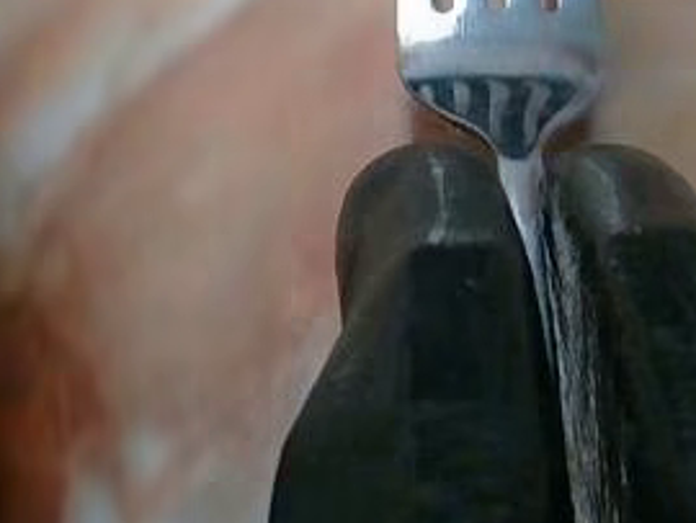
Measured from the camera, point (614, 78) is 13 cm away.
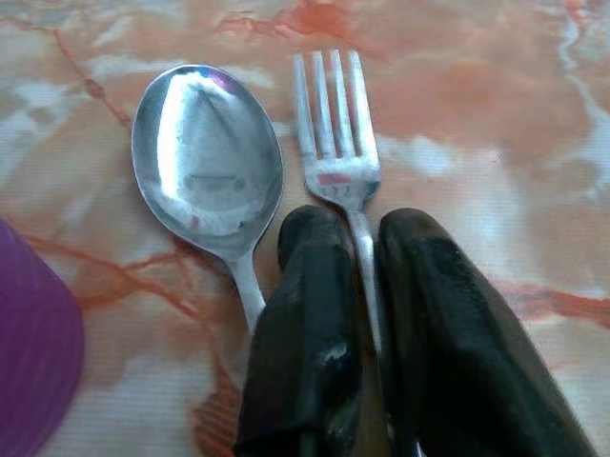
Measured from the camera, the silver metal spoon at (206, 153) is 11 cm away.
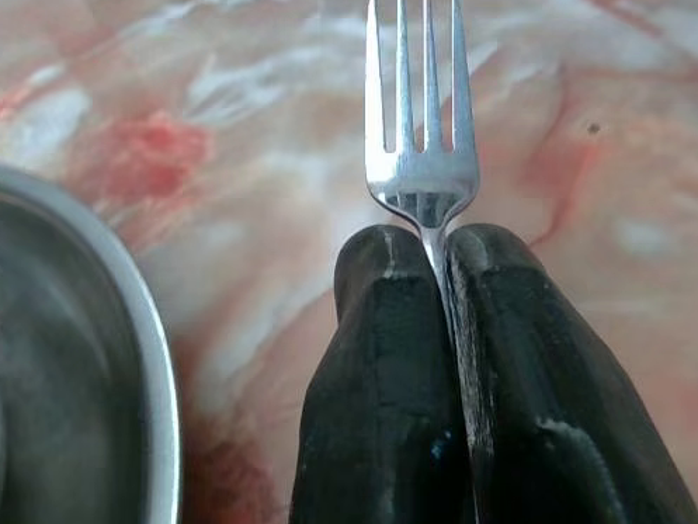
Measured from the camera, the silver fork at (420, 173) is 13 cm away.
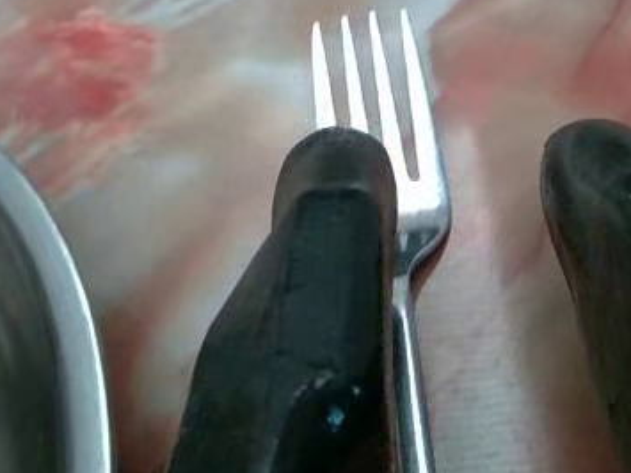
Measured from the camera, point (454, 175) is 13 cm away.
